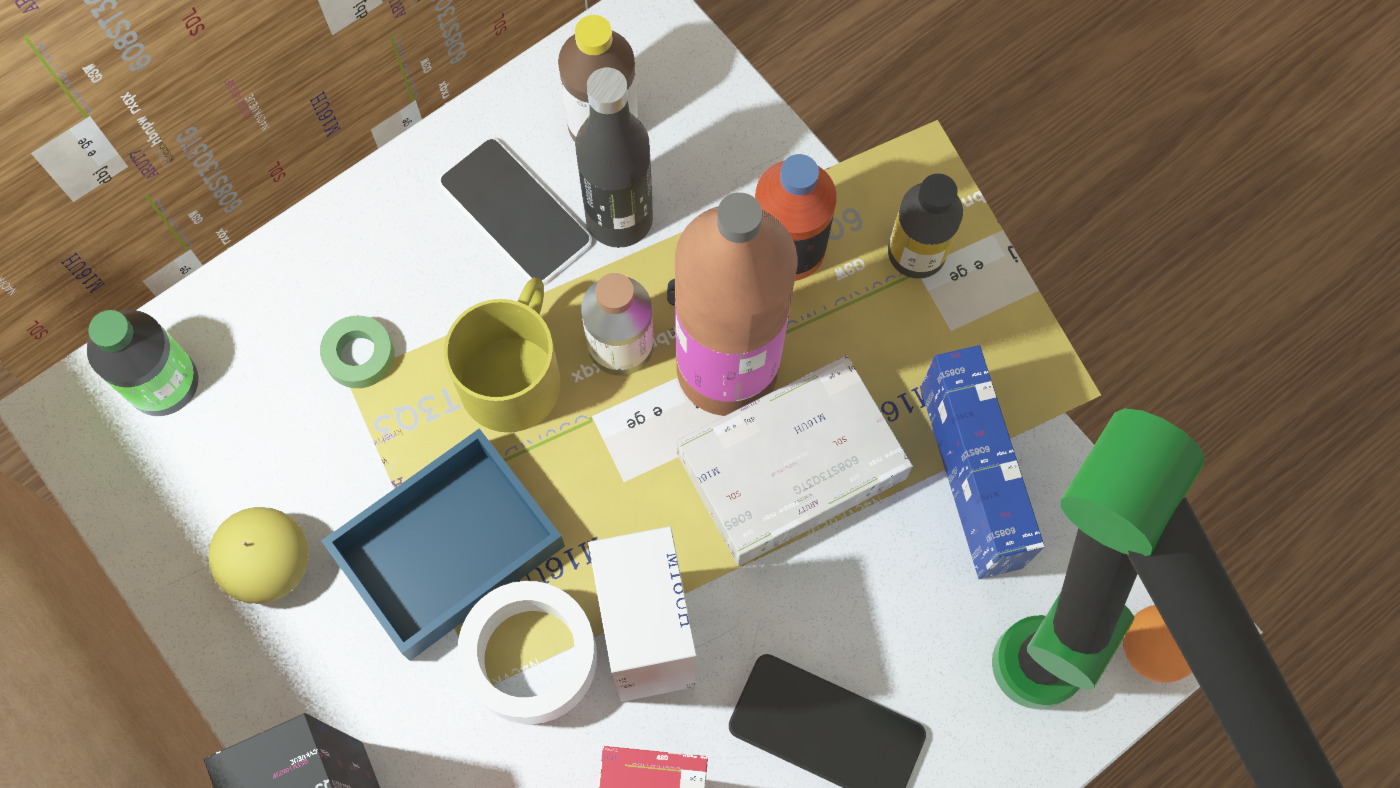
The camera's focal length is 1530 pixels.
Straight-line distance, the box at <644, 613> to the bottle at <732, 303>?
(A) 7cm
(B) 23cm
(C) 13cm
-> B
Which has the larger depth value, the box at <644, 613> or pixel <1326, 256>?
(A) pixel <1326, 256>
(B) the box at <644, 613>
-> A
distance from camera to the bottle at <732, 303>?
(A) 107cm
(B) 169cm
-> A
